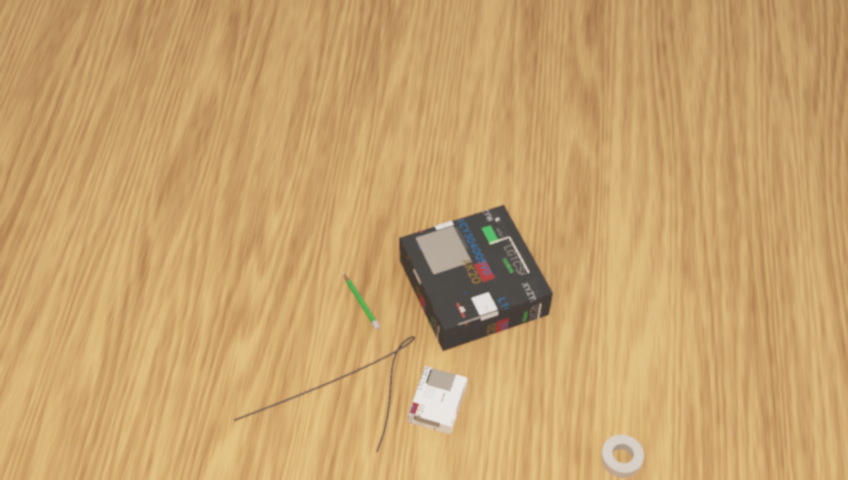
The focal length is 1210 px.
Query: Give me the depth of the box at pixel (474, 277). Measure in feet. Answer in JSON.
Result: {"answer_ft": 6.2}
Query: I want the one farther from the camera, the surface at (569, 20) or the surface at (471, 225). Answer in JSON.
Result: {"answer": "surface at (569, 20)"}
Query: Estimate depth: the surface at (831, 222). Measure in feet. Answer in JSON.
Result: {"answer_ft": 6.8}
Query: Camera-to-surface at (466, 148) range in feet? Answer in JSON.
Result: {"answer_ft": 7.0}
